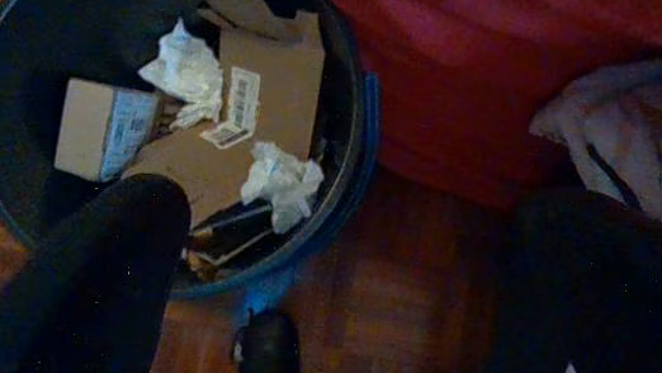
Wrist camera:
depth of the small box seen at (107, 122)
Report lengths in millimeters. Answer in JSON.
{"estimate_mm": 454}
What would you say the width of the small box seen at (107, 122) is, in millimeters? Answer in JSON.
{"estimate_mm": 80}
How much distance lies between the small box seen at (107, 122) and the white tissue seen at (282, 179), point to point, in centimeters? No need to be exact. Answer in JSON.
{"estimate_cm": 17}
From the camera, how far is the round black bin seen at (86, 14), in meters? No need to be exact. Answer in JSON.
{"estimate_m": 0.44}
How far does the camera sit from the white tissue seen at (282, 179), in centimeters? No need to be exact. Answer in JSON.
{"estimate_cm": 42}
